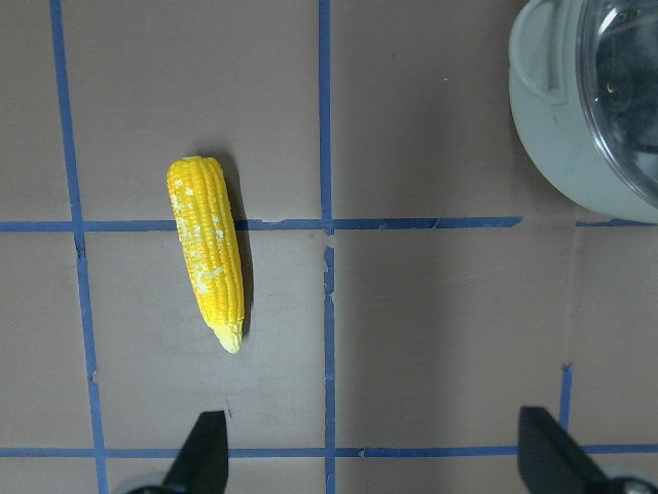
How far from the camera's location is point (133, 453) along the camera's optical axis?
19.44 inches

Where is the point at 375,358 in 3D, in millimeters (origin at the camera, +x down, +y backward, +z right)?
(112, -475, 42)

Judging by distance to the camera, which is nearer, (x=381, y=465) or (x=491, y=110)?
(x=491, y=110)

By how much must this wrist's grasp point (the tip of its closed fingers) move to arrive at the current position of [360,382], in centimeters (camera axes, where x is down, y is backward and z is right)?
(7.9, -31.9, 1.5)

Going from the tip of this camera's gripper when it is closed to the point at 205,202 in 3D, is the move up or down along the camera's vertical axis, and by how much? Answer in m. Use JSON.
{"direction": "up", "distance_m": 0.096}

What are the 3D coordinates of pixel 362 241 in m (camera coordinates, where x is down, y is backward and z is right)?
(-0.005, -0.455, 0.028)

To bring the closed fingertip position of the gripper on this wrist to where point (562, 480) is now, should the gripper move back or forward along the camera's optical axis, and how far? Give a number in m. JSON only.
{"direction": "back", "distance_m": 0.043}

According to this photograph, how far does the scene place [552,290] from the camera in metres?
0.463

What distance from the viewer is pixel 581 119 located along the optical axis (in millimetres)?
324

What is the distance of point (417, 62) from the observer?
1.398 ft

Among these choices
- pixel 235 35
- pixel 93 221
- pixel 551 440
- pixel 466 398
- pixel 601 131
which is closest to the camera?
pixel 551 440

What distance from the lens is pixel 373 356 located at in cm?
47.5

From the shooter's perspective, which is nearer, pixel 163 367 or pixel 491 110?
pixel 491 110

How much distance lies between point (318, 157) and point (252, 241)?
101 mm

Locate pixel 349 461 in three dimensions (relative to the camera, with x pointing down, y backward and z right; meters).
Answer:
(0.224, -0.495, 0.016)

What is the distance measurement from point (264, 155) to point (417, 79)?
0.510ft

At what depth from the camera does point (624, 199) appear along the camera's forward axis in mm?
332

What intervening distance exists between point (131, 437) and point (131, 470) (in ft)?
0.124

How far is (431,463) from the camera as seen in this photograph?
495 millimetres

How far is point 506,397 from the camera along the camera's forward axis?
1.583 feet

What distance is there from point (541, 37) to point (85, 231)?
1.394 feet

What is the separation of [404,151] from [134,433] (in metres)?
0.394

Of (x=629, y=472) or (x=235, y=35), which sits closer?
(x=235, y=35)

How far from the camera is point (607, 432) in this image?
1.604 ft

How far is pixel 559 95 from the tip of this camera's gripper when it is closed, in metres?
0.276

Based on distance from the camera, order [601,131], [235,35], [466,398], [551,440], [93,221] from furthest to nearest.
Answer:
[466,398] → [93,221] → [235,35] → [601,131] → [551,440]

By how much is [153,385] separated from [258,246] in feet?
0.591
